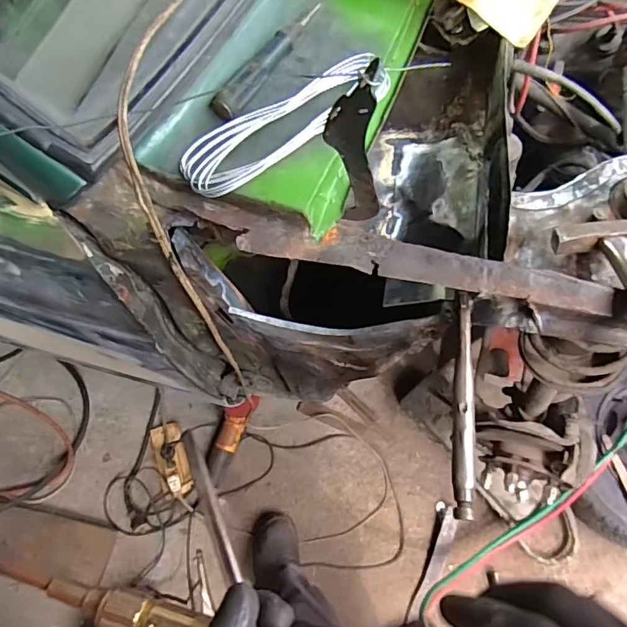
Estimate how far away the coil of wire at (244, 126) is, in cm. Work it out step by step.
Edges: (187, 182), (385, 69)
Real size across the line of sight: about 20.3 cm
Size in pixels = sqrt((385 - 187)^2 + (182 - 69)^2) = 228 px
Focal length: about 490 px
Distance from the camera = focal length * real size / size in pixels = 490 * 20.3 / 228 = 43.6 cm
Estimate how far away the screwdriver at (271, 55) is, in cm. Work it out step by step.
Edges: (320, 3), (216, 116)
Real size across the line of sight: about 14.5 cm
Size in pixels = sqrt((320 - 216)^2 + (116 - 3)^2) = 154 px
Distance from the camera = focal length * real size / size in pixels = 490 * 14.5 / 154 = 46.1 cm
